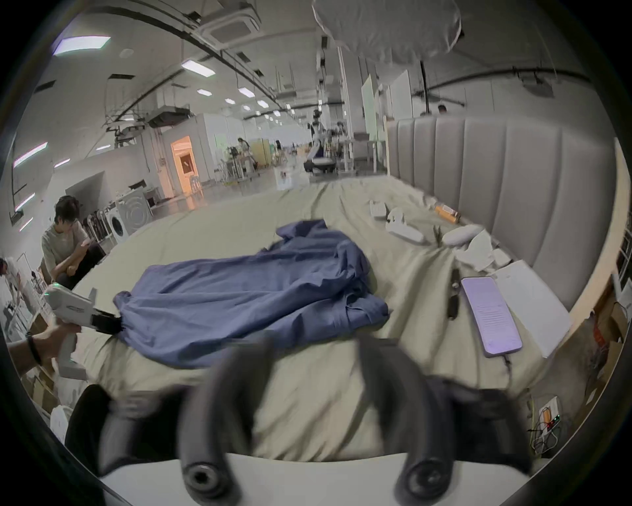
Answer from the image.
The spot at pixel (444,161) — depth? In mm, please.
505
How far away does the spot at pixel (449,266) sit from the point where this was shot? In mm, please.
320
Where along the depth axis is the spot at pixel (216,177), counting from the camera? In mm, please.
5918
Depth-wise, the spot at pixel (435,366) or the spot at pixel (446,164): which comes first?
spot at pixel (435,366)
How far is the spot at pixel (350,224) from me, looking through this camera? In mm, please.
535
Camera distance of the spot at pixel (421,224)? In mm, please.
480
